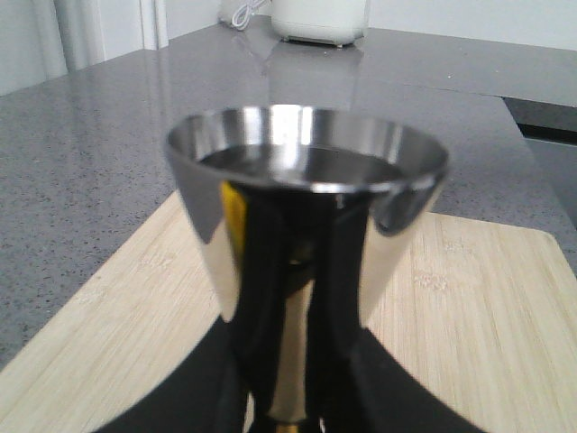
Question: nearer the camera? the spot at pixel 438,298 or the spot at pixel 2,147
Answer in JSON.
Answer: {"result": "spot at pixel 438,298"}

Question: How far off is the spot at pixel 266,267 from whoever took this picture? (in inches) Answer in JSON.
Answer: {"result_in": 2.5}

Question: For the spot at pixel 8,373 and the spot at pixel 372,400, which is farther from the camera? Answer in JSON.
Answer: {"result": "spot at pixel 8,373"}

Question: How far away from the viewer does the spot at pixel 73,286 sit? (in inches) Answer in JSON.
Answer: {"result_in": 10.6}

Question: What depth does the camera see the spot at pixel 242,337 at? (in inches) Answer in JSON.
Answer: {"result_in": 3.0}

Question: What's the straight distance from the spot at pixel 242,337 over to the spot at pixel 372,400? (in inches) Answer in JSON.
Answer: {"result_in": 0.9}

